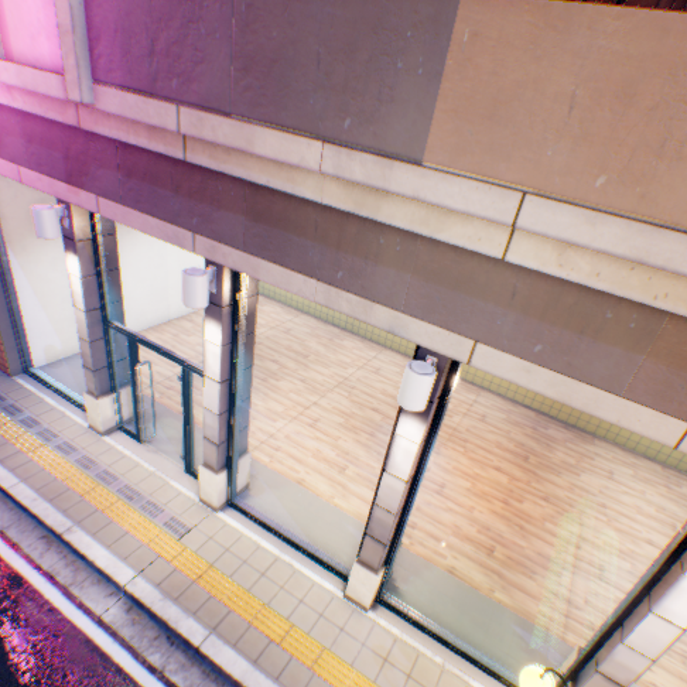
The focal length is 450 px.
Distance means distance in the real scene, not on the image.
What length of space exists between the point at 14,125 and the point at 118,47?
112 inches

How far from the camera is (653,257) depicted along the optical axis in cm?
307

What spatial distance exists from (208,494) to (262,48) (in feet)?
20.2

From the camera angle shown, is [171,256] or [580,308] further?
[171,256]

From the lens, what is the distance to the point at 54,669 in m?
5.22

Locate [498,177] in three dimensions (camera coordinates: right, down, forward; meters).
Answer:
(1.14, -1.21, 3.41)

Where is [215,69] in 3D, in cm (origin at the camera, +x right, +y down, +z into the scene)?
(-117, -249, 436)

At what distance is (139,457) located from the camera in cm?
815

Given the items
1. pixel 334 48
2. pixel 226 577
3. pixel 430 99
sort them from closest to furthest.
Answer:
pixel 430 99 < pixel 334 48 < pixel 226 577

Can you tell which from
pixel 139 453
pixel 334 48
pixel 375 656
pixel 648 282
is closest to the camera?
pixel 648 282

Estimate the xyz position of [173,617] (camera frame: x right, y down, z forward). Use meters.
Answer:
(-2.25, 3.63, 5.77)

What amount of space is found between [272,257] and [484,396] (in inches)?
343

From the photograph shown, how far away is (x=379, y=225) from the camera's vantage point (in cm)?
424

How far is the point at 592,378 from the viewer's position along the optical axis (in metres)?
3.69

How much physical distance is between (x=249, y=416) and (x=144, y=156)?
5.67 m

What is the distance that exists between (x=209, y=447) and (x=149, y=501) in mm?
1592

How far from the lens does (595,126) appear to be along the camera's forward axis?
302cm

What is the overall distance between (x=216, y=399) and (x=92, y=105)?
3758 millimetres

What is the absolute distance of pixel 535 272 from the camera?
367cm

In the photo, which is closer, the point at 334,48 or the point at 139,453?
the point at 334,48

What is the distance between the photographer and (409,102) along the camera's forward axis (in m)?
3.57

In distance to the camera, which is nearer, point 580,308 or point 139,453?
point 580,308

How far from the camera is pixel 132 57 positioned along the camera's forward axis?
482cm
